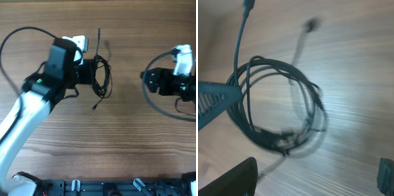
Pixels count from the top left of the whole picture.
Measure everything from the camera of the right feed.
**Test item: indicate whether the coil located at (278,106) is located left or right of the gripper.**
Left, judging by the image.

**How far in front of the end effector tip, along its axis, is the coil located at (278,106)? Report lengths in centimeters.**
About 33.9 cm along the axis.

